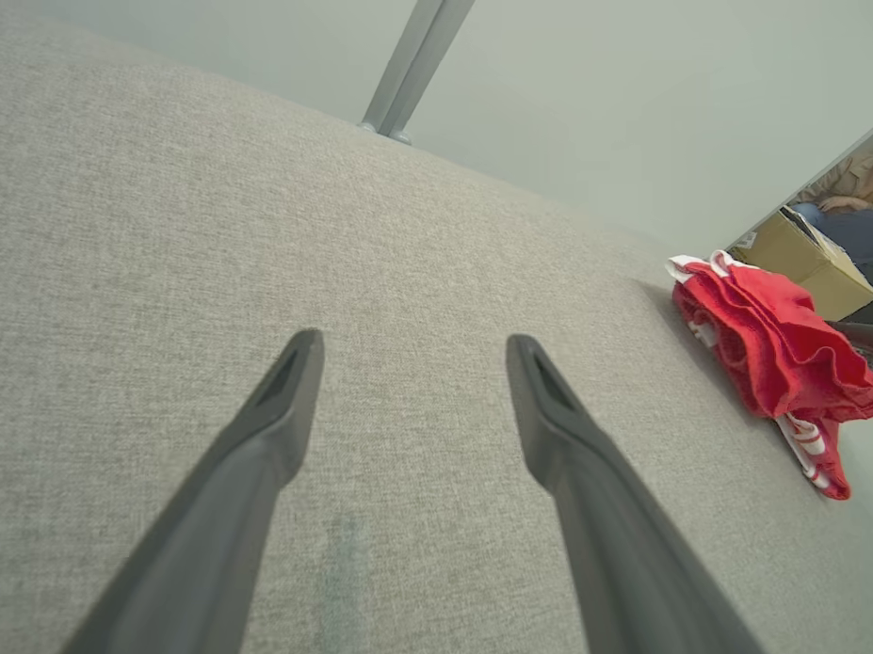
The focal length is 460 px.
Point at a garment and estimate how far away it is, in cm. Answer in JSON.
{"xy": [777, 357], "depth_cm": 31.1}
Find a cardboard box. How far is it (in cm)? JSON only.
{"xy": [806, 259], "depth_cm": 96.1}
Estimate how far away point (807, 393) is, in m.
0.317
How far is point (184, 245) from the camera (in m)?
0.177
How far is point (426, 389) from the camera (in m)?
0.194
